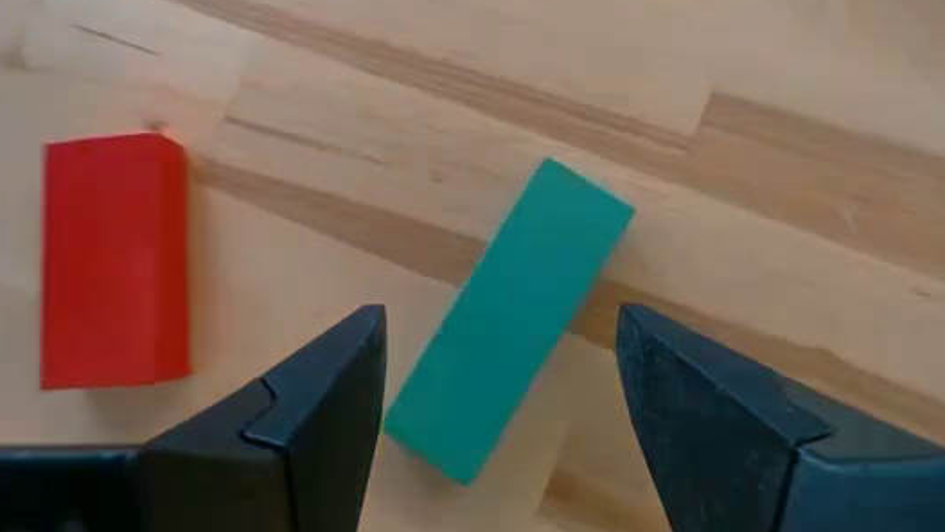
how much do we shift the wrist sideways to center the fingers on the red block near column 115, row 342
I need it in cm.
Left by 9.1 cm
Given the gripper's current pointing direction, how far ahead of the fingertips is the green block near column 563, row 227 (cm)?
Approximately 2.9 cm
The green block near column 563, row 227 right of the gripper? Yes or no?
Yes
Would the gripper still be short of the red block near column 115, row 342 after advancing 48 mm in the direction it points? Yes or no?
No
